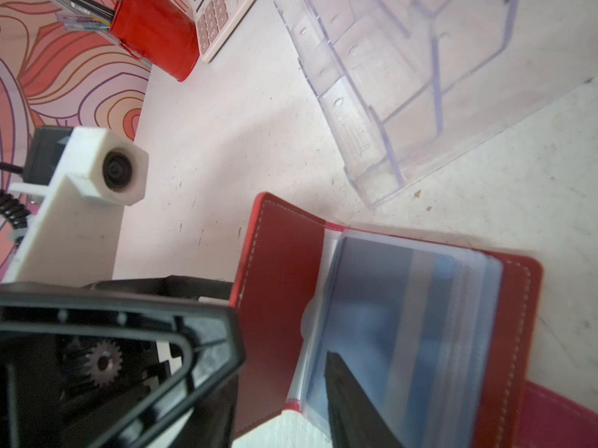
Prompt: What is the Euclidean distance between the surface at (333, 212) and the surface at (428, 164) in mm? Leave out the unit.
Response: 59

Prompt: How far is the surface at (334, 320) away from the surface at (177, 315) in mm? Leave out the unit.
Response: 95

Prompt: What's the depth to the surface at (334, 320) in mm? Leave out the unit.
Response: 141

Prompt: How far into the scene is the surface at (428, 164), counting from the camera in mm? Leave out the unit.
Response: 136

Prompt: From the camera, how far is the surface at (148, 37) in mm? Leave out the unit.
Response: 357

Prompt: Compare the depth of the surface at (177, 315) and the surface at (333, 212); which is closer to the camera?
Response: surface at (177, 315)

